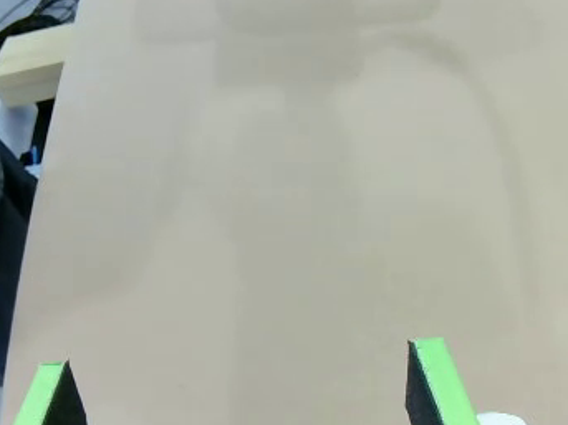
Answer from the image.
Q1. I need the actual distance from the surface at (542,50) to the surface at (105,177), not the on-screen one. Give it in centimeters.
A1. About 44.7 cm.

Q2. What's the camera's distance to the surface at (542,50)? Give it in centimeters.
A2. About 55.0 cm.

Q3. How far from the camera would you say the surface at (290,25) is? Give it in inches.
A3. About 23.9 in.

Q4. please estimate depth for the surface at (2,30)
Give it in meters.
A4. About 2.014 m.

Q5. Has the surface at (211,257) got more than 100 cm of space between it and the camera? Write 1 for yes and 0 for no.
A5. 0

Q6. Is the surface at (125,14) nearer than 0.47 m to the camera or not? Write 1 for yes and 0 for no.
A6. 0

